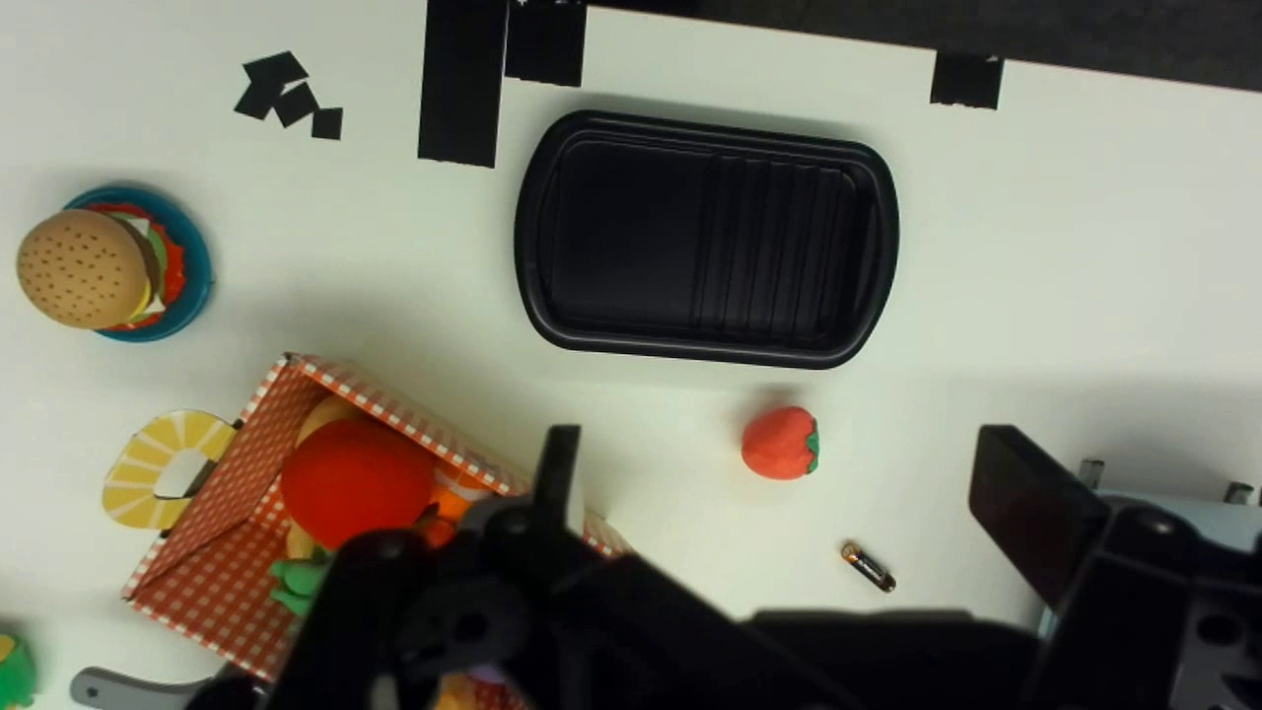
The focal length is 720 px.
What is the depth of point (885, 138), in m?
0.495
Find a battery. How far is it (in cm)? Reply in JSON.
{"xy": [868, 566], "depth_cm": 56.8}
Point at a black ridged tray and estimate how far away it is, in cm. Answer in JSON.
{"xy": [631, 242], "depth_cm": 49.0}
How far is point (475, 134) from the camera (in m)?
0.479
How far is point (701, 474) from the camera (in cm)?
54.2
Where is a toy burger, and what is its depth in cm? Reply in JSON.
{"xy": [94, 266], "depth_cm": 42.2}
